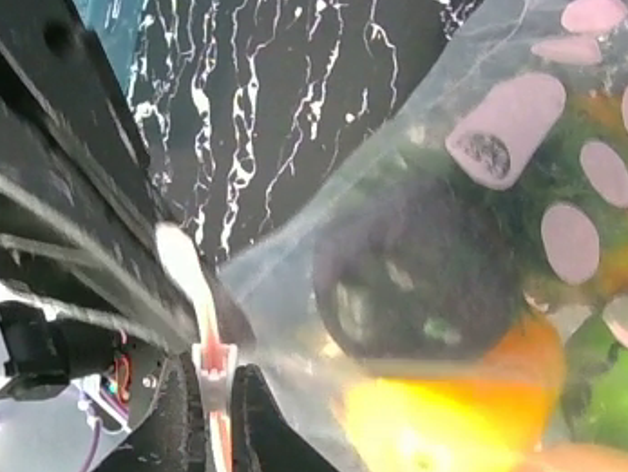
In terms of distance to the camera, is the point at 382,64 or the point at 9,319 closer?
the point at 382,64

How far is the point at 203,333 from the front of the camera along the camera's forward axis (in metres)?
0.15

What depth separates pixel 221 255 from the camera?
596 mm

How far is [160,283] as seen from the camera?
0.499 feet

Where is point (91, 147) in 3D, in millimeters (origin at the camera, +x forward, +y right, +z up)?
(153, -49, 20)

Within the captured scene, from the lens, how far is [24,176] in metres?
0.15

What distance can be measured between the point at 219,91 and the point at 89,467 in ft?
1.49

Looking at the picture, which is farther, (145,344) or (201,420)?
(145,344)

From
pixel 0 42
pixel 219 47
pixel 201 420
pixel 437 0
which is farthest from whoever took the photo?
pixel 219 47

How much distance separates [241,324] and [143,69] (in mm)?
531

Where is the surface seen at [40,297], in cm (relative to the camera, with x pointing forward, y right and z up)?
(18.4, -7.4, -1.7)

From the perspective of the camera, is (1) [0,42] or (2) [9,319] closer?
(1) [0,42]

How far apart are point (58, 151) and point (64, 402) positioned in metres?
0.71

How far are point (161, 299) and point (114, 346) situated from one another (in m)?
0.57

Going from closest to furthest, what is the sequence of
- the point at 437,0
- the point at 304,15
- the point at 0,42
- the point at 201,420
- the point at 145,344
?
1. the point at 201,420
2. the point at 0,42
3. the point at 437,0
4. the point at 304,15
5. the point at 145,344

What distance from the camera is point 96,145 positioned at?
0.15 meters

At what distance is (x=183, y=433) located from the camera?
9.9 cm

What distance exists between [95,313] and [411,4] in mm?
348

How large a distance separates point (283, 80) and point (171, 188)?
16.1cm

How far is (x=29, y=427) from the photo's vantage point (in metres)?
0.85

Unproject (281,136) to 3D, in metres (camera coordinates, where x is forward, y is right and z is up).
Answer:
(0.540, -0.026, 0.074)

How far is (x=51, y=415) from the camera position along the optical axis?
806 millimetres

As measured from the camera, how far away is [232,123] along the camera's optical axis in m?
0.57
